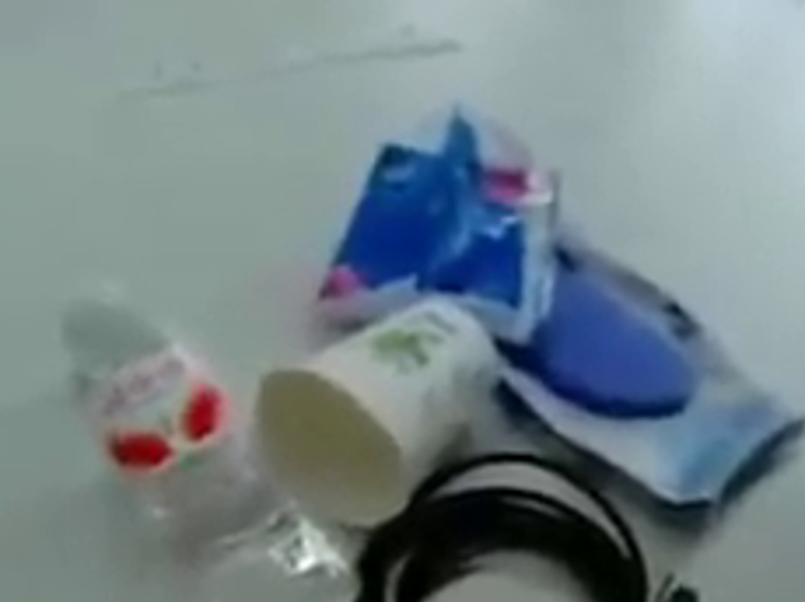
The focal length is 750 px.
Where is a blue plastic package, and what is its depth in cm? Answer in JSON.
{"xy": [638, 365], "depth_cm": 36.3}
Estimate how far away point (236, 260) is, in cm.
39.0
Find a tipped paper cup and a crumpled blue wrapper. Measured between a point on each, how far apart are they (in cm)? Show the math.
Tipped paper cup: at (376, 411), depth ~ 25.0 cm
Crumpled blue wrapper: at (439, 222), depth ~ 37.2 cm
Offset in the image plane ~ 8.8 cm
Depth offset = 37.2 - 25.0 = 12.2 cm
Straight-line distance = sqrt(offset in the image plane**2 + depth offset**2) = sqrt(8.8**2 + 12.2**2) = 15.0 cm
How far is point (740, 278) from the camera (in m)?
0.45
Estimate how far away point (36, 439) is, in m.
0.29
